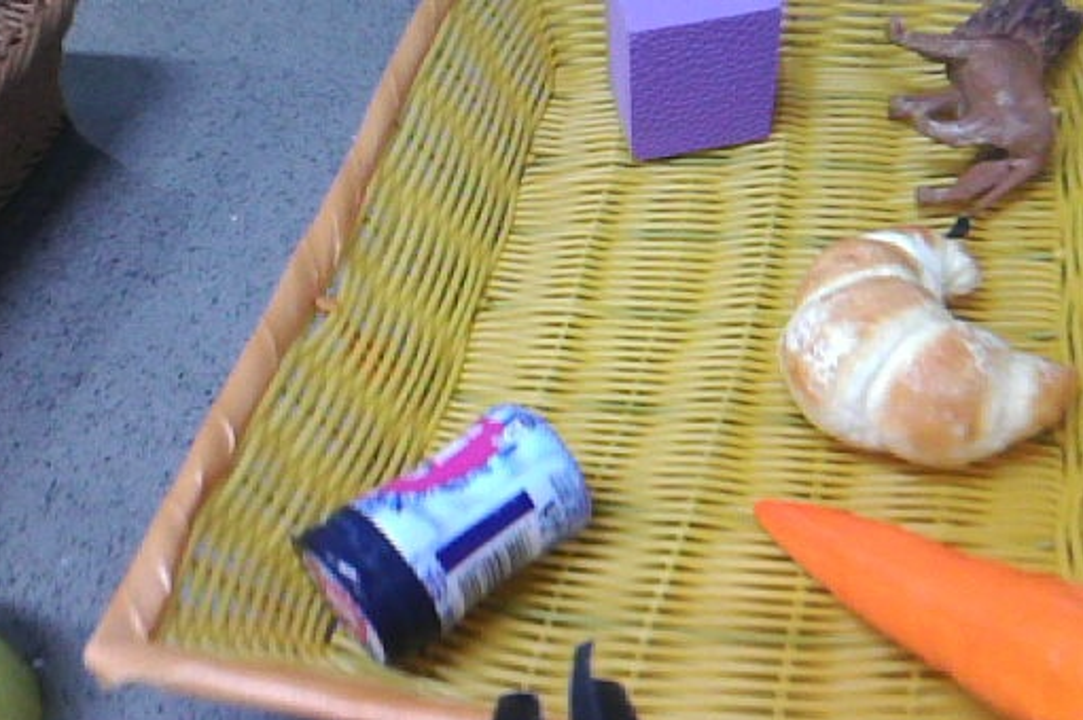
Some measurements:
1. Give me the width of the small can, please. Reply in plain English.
Around 4.1 centimetres, I'd say.
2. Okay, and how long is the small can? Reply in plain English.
8.2 centimetres or so.
